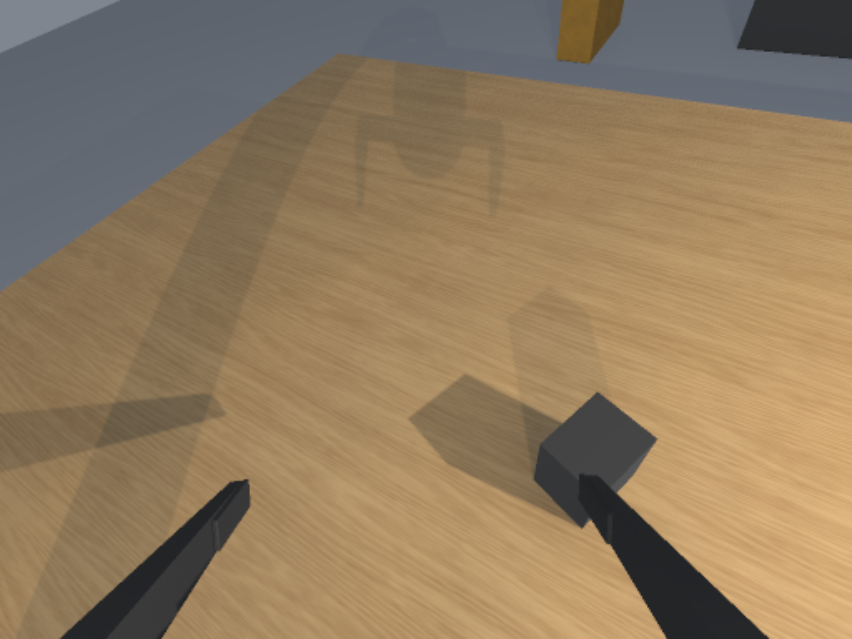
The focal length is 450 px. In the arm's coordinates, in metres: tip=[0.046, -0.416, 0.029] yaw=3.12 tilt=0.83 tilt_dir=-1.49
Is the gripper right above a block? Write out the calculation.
Block: at (591, 451)
Spot straight below the gripper: (447, 565)
Offset right in the picture ≈ 0.076 m
Offset up in the picture ≈ 0.037 m
Picture right, in the arm's axes = (cos(yaw), sin(yaw)) = (cos(3.12), sin(3.12)) = (-1.000, 0.022)
Picture up, in the arm's axes = (-sin(yaw), cos(yaw)) = (-0.022, -1.000)
Move = offset right * picture right + offset up * picture up = 0.076 * (-1.000, 0.022) + 0.037 * (-0.022, -1.000) = (-0.077, -0.035) m
Target = tip + move = (0.046, -0.416) + (-0.077, -0.035) = (-0.031, -0.451) m
Distance to move = sqrt((-0.077)^2 + (-0.035)^2) = 0.085 m
Lined up (within 0.02 m)? 0.085 >= 0.02, so no
